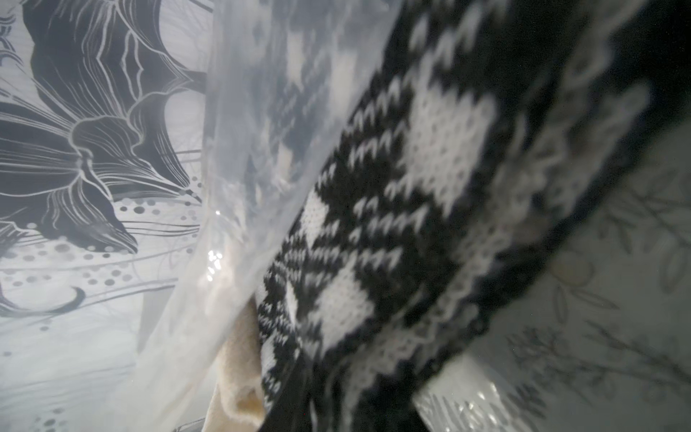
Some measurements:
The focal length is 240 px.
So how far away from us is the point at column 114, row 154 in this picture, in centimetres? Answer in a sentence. Relative to the camera, the point at column 114, row 154 sits at a depth of 43.9cm.
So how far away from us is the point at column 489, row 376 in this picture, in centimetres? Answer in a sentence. Relative to the camera, the point at column 489, row 376 sits at a depth of 8.6cm.
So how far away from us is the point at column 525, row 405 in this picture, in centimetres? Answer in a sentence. Relative to the camera, the point at column 525, row 405 sits at a depth of 7.8cm.
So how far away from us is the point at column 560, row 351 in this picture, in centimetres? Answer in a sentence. Relative to the camera, the point at column 560, row 351 sits at a depth of 7.0cm.
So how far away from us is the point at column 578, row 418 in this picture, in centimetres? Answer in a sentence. Relative to the camera, the point at column 578, row 418 sits at a depth of 6.7cm.
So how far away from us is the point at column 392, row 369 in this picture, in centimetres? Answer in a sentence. Relative to the camera, the point at column 392, row 369 sits at a depth of 8.3cm.
